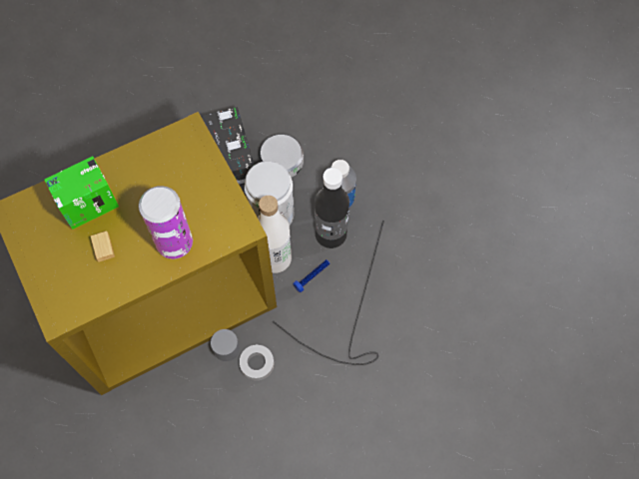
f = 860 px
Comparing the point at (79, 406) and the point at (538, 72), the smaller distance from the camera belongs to the point at (79, 406).
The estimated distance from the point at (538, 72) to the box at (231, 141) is 0.64 meters.
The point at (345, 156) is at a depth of 1.66 meters.
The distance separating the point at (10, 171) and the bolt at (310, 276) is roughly 0.62 meters.
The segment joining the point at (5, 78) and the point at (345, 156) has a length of 0.71 meters.
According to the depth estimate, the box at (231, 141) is 1.60 meters from the camera.
